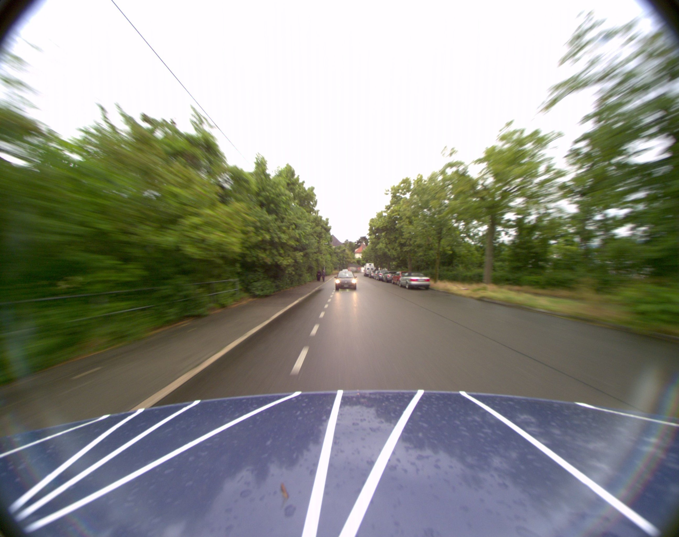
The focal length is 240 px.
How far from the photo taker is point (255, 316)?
8.56 meters

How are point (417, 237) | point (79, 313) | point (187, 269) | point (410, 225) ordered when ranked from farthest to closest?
point (410, 225) → point (417, 237) → point (187, 269) → point (79, 313)

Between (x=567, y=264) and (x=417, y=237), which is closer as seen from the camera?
(x=567, y=264)

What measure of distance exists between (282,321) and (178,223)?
4.05 m

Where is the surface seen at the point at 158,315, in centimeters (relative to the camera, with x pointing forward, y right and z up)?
(610, -466, -113)

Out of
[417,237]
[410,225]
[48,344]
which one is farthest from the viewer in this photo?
[410,225]

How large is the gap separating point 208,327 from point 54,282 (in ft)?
10.8

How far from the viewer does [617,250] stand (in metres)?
10.5

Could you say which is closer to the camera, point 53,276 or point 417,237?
point 53,276

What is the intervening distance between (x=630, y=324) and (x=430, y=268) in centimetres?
2724

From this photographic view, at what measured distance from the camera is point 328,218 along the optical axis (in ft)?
94.5

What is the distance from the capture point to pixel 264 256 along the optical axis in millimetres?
11920

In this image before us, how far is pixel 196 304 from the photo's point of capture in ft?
24.6

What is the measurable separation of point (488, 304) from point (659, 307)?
5807 mm

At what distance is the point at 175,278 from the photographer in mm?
6569

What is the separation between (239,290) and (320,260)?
21.0m

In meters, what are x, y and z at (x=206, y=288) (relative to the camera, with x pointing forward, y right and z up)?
(8.87, -5.01, -0.65)

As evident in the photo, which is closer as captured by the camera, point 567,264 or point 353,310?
point 353,310

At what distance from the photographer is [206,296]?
27.8 feet

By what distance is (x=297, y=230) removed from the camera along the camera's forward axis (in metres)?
14.7

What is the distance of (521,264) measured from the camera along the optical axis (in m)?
16.7

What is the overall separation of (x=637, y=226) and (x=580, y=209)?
432 centimetres

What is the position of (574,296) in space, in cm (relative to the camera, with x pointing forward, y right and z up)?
(1176, 1152, -123)
